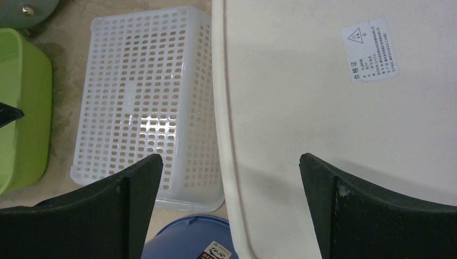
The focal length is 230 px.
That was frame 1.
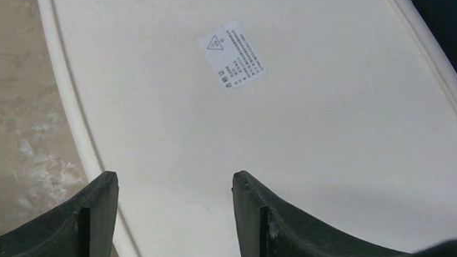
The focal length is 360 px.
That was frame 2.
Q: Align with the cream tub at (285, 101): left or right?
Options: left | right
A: right
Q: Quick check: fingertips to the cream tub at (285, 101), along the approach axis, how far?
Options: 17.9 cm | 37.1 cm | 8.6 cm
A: 8.6 cm
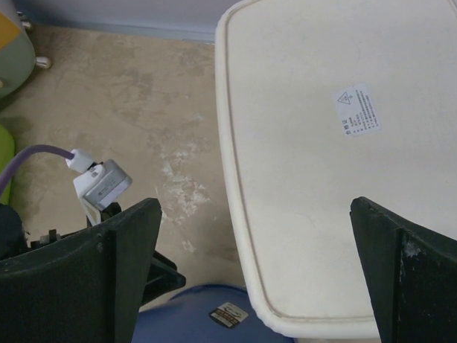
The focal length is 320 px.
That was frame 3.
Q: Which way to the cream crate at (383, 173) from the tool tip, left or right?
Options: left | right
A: right
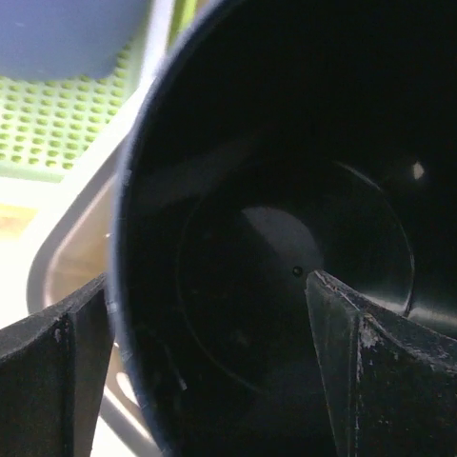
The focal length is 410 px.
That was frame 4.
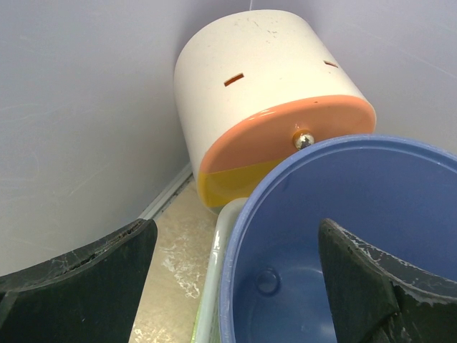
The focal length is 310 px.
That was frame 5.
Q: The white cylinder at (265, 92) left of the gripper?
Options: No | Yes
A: No
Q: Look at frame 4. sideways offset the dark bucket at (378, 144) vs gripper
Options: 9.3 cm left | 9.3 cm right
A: 9.3 cm right
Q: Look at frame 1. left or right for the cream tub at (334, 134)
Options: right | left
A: right
